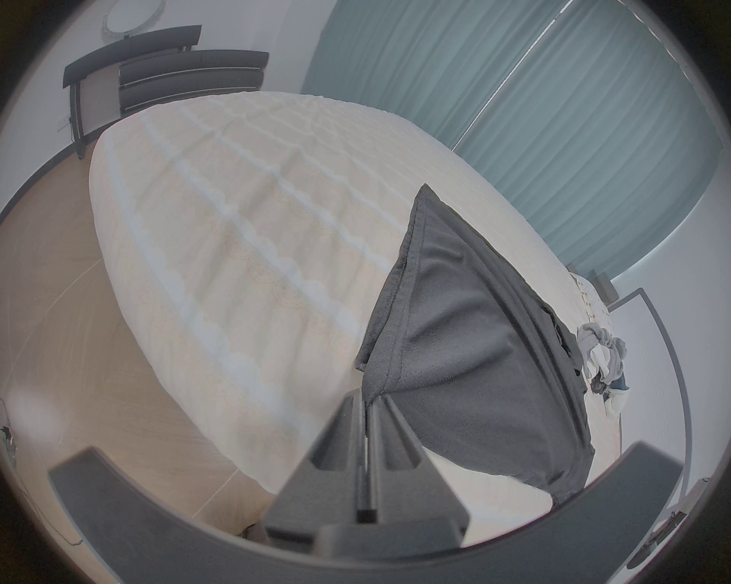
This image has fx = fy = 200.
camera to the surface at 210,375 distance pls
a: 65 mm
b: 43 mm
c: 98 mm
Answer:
c
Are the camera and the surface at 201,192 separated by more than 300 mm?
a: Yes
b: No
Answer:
b
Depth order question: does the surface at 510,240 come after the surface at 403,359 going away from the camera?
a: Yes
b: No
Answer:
a
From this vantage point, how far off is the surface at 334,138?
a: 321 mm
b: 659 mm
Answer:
a
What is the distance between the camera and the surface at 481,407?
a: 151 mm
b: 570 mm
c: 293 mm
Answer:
a
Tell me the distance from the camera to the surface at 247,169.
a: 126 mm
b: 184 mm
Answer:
b
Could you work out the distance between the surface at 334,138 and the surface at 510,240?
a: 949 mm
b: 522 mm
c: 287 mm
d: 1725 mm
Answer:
b
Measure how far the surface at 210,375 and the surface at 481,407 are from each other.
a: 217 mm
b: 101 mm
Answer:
a
